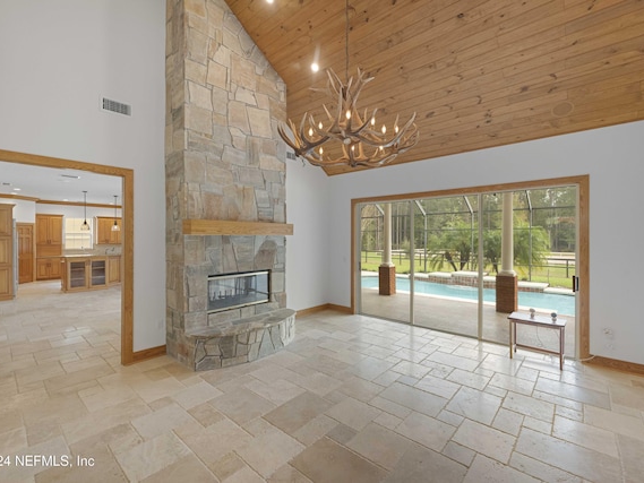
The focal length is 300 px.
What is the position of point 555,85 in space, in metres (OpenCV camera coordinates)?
(2.55, -1.71, 3.25)

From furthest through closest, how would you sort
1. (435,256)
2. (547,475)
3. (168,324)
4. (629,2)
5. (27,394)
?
(435,256) > (168,324) > (27,394) > (629,2) > (547,475)

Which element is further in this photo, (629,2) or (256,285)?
(256,285)

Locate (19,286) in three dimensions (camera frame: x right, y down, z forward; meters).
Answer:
(-8.89, 1.33, 9.27)

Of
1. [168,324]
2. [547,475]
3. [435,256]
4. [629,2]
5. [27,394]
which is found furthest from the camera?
[435,256]

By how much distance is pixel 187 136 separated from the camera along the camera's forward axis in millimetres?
3762

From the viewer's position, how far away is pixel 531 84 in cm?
332

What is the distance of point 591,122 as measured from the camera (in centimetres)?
350

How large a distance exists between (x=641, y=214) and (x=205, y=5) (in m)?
5.77

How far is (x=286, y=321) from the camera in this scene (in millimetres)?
4366

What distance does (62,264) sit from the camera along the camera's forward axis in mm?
8546

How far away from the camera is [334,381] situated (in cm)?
328

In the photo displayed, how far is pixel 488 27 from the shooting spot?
3.00 meters

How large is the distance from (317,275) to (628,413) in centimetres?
474

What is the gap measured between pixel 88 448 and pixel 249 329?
1.80m

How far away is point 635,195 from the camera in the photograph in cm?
333

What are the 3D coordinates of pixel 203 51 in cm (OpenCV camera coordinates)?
(-150, -241, 391)

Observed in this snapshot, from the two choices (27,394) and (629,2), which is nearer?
(629,2)

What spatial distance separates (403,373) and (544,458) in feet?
4.92

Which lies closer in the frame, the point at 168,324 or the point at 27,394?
the point at 27,394

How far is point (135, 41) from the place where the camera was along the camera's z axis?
12.7 ft

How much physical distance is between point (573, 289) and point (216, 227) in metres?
4.57

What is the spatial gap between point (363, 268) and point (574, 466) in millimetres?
4351
